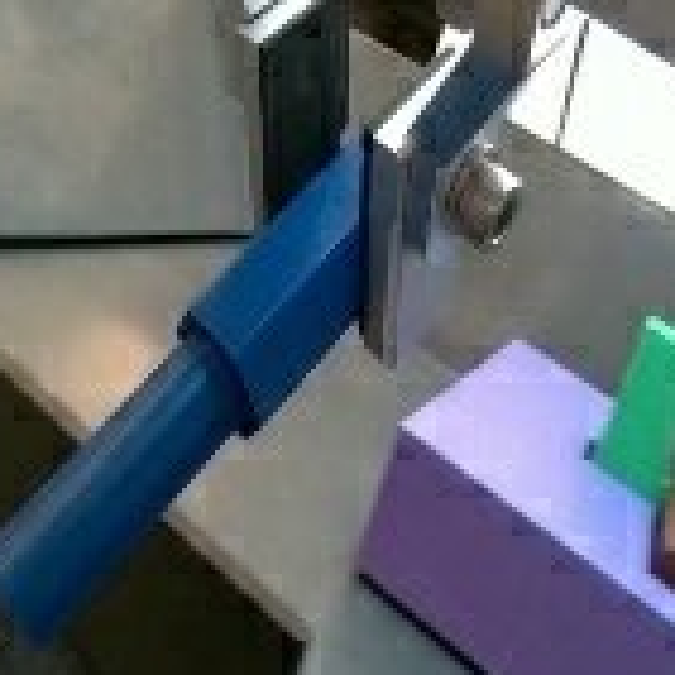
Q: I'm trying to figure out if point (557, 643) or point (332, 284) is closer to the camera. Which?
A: Of point (557, 643) and point (332, 284), the one in front from the camera's view is point (332, 284).
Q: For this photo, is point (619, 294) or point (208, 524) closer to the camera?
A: The nearer to the camera, of point (619, 294) and point (208, 524), is point (208, 524).
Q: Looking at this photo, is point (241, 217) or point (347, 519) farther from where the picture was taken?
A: Between point (241, 217) and point (347, 519), the greater distance from the camera belongs to point (241, 217).
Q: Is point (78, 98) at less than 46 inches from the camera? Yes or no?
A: yes
